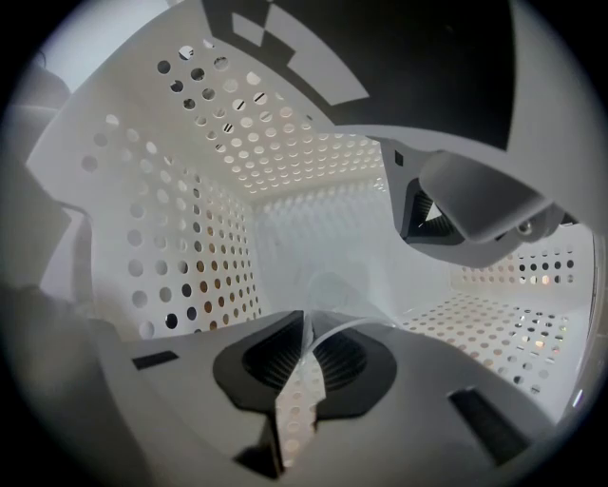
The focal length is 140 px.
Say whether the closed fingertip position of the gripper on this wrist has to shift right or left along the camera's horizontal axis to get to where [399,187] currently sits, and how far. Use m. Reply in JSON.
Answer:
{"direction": "right", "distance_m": 0.073}

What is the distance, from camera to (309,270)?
0.194 meters

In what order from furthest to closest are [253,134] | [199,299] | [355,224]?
[355,224] → [253,134] → [199,299]

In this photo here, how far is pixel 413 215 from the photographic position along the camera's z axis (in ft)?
0.335

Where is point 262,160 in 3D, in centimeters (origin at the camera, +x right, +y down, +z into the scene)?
(-4.9, -8.8, 14.0)

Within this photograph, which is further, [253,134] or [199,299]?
[253,134]

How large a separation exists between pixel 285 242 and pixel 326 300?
9.9cm

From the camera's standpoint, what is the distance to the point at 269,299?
0.187 m

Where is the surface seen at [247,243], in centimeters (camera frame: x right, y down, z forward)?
(-8.0, 0.4, 18.3)

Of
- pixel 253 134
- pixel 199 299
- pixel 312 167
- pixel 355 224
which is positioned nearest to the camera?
pixel 199 299

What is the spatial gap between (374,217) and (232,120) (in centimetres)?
20.8

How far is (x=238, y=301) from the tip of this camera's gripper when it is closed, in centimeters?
6.9

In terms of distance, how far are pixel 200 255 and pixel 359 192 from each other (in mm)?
217

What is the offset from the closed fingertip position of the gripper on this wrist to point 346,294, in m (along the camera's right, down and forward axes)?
(0.061, 0.021, 0.083)

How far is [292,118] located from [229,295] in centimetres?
16.9

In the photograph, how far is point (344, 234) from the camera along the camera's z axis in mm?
201

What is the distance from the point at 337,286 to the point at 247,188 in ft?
0.596

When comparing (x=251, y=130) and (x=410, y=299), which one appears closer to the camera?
(x=251, y=130)

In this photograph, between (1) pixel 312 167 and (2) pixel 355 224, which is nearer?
(1) pixel 312 167

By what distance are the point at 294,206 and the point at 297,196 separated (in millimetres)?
18

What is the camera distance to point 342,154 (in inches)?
6.19

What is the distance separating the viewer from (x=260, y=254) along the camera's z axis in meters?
0.197

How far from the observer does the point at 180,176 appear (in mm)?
85

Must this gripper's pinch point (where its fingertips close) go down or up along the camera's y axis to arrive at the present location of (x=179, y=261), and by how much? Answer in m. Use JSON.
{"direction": "up", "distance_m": 0.040}

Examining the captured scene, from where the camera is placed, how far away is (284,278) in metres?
0.193

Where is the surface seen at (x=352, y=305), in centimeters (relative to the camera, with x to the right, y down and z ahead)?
(6.4, 9.0, 18.6)

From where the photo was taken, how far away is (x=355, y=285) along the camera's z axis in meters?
0.190
